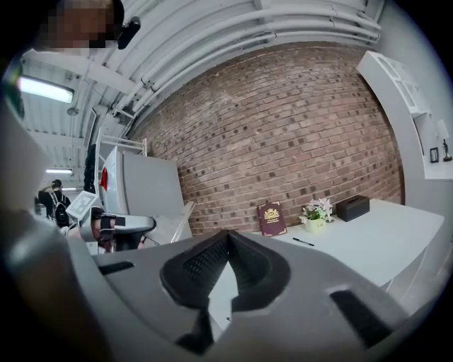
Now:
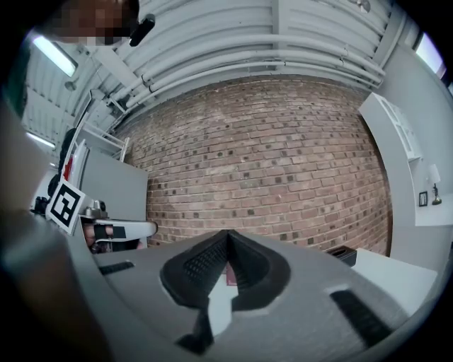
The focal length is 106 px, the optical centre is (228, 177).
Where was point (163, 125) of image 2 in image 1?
[176, 118]
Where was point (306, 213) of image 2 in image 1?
[319, 168]
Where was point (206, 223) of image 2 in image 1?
[236, 191]
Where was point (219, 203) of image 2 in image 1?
[244, 172]
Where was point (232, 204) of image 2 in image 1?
[255, 171]
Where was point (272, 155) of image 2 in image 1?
[282, 123]
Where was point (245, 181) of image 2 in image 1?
[262, 149]
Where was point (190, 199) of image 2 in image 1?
[218, 175]
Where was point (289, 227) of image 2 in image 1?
[307, 182]
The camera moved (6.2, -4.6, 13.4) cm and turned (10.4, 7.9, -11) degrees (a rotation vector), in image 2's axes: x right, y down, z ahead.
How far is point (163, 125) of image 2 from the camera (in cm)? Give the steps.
Same point in image 1: (176, 118)
Lens distortion: too large to triangulate
Depth by eye ≈ 100.6 cm
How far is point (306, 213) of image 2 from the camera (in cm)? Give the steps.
Same point in image 1: (319, 168)
Lens distortion: too large to triangulate
Depth by eye ≈ 55.7 cm
